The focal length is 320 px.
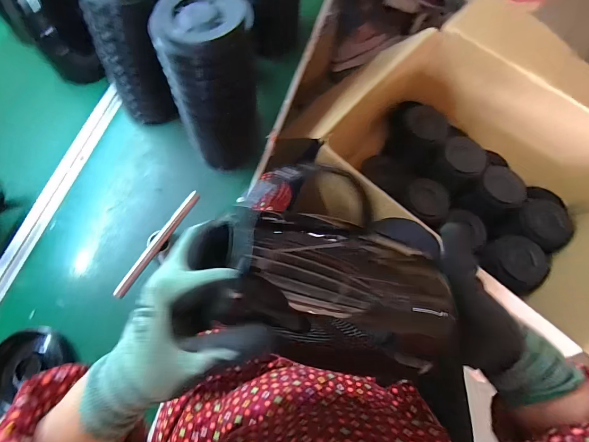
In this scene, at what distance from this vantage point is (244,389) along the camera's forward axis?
0.364 m

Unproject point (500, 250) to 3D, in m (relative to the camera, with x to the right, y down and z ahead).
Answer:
(0.509, 0.070, 0.855)

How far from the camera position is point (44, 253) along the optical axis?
535 millimetres

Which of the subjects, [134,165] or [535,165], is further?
[535,165]

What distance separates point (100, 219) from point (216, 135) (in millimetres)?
268

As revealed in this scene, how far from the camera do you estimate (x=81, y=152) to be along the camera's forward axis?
59.6 centimetres

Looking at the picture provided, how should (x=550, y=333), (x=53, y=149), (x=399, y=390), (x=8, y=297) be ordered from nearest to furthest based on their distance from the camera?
(x=399, y=390) → (x=8, y=297) → (x=550, y=333) → (x=53, y=149)

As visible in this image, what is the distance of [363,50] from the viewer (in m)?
1.605

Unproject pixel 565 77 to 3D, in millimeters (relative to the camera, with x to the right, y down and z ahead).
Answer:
(683, -370, 868)

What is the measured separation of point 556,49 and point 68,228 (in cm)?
119.9

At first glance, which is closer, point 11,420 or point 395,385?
point 11,420

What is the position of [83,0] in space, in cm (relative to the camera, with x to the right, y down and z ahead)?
(-31.7, -33.1, 43.9)

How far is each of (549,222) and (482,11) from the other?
0.596 m

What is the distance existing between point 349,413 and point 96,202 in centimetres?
54.1

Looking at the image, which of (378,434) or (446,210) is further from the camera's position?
(446,210)

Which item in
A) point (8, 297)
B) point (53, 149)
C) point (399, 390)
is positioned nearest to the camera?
point (399, 390)

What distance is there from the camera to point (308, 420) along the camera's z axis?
0.295 meters

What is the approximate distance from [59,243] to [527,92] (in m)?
1.065

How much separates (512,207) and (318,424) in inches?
33.19

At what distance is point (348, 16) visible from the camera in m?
1.507

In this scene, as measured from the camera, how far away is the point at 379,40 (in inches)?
62.11

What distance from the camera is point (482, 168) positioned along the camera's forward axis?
887 mm

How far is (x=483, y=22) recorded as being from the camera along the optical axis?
921 millimetres
